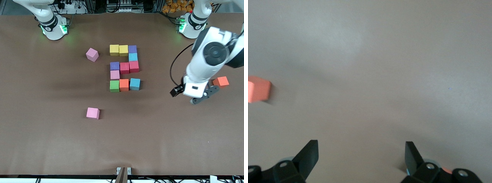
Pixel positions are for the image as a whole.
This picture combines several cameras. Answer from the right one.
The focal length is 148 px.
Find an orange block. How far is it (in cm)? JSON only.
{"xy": [257, 88], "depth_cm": 42.6}
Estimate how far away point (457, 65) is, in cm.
40.8
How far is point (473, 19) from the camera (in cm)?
38.8
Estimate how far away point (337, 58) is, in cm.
43.2
